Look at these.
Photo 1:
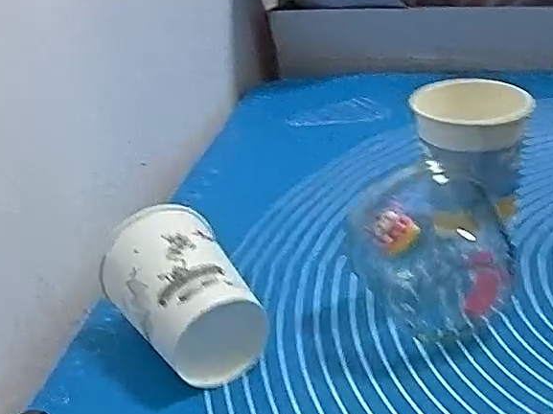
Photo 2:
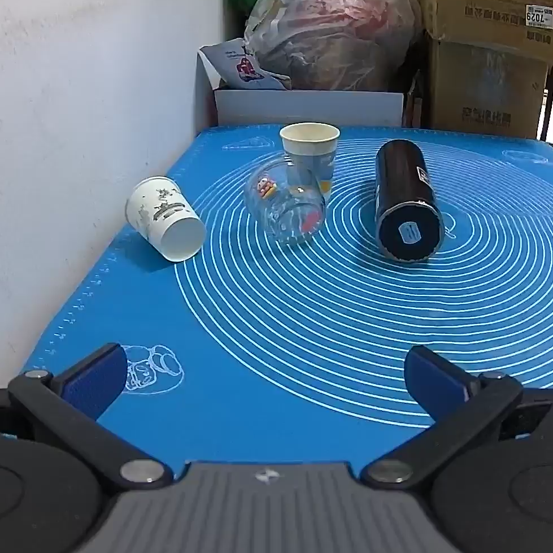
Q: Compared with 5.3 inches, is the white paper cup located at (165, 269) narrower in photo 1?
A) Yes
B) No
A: A
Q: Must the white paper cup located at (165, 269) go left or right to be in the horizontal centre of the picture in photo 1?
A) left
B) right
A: B
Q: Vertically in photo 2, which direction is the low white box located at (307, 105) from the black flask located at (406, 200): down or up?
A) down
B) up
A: B
